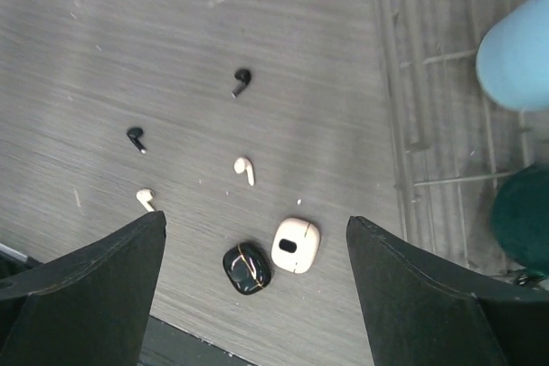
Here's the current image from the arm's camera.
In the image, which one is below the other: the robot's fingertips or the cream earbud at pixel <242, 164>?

the robot's fingertips

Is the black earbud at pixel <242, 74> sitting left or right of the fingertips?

left

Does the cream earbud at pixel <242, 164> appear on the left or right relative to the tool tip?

left

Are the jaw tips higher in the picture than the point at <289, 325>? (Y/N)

Y

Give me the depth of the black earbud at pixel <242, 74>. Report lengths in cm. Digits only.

37.7

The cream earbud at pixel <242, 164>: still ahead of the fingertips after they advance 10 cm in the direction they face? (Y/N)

Y

